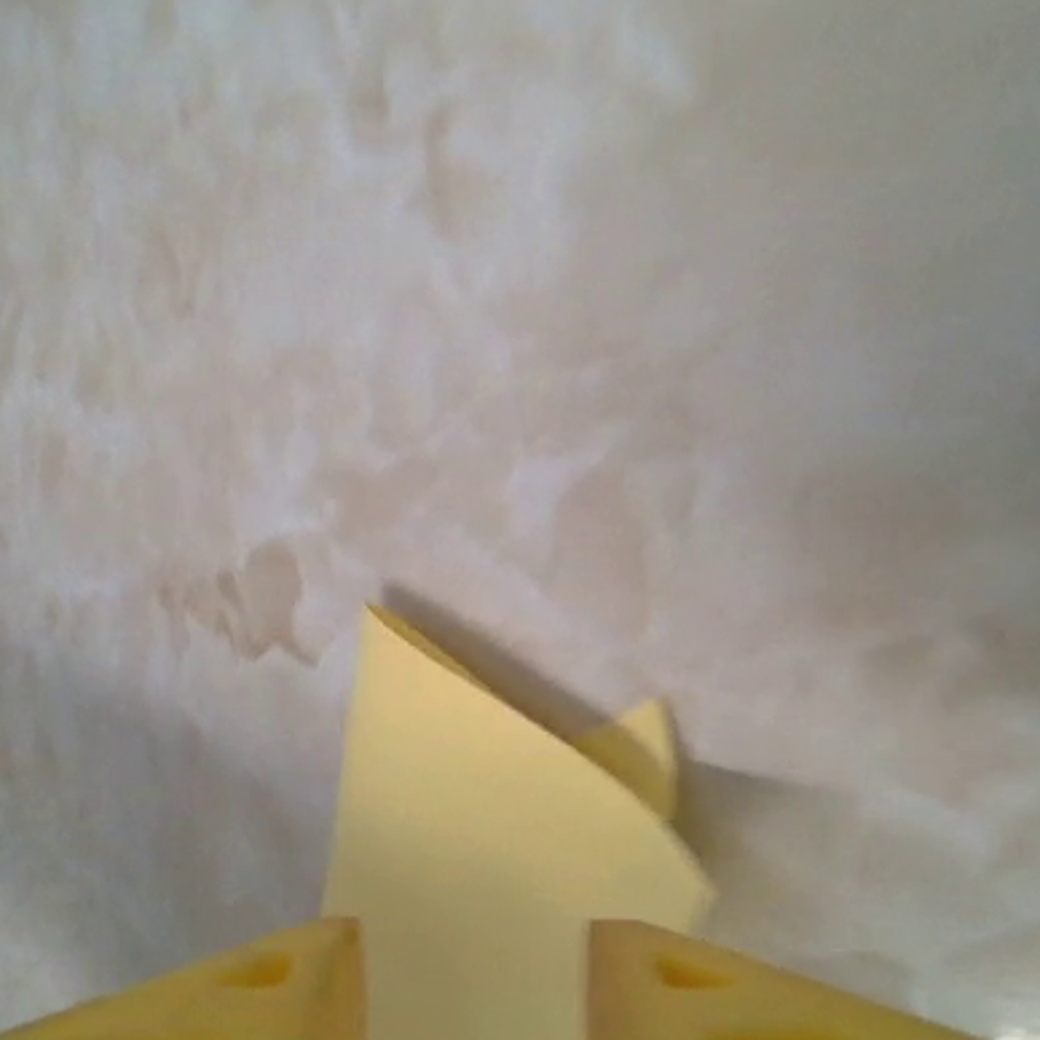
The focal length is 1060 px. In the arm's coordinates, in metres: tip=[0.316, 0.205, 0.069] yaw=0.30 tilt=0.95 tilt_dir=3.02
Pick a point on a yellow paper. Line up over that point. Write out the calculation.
Yellow paper: pixel (489, 837)
Going straight down, the gripper lands at: (854, 823)
Offset right in the image ≈ -0.066 m
Offset up in the image ≈ -0.020 m
Image right, in the arm's axes = (cos(yaw), sin(yaw)) = (cos(0.30), sin(0.30)) = (0.955, 0.296)
Image up, in the arm's axes = (-sin(yaw), cos(yaw)) = (-0.296, 0.955)
Move = offset right × image right + offset up × image up = -0.066 × (0.955, 0.296) + (-0.020) × (-0.296, 0.955) = (-0.057, -0.039) m
Target = tip + move = (0.316, 0.205) + (-0.057, -0.039) = (0.259, 0.166) m
Length of the move = √((-0.057)² + (-0.039)²) = 0.069 m
Lined up to begin with (within 0.02 m)? 0.069 ≥ 0.02, so no
